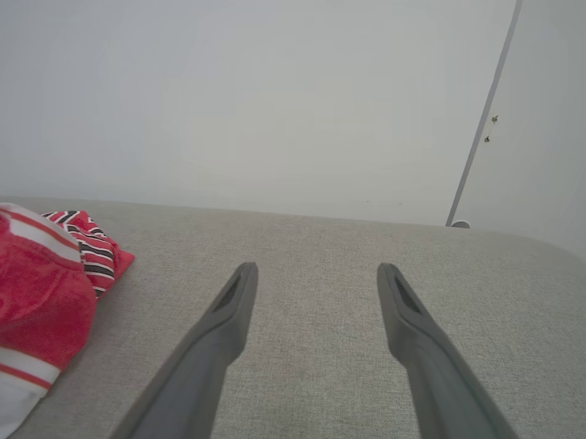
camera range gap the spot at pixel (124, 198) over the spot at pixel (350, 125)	5 in
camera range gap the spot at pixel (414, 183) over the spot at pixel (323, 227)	6 in
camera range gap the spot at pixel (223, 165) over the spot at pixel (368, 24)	5 in
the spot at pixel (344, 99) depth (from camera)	20 in
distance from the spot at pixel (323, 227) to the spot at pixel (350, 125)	9 in
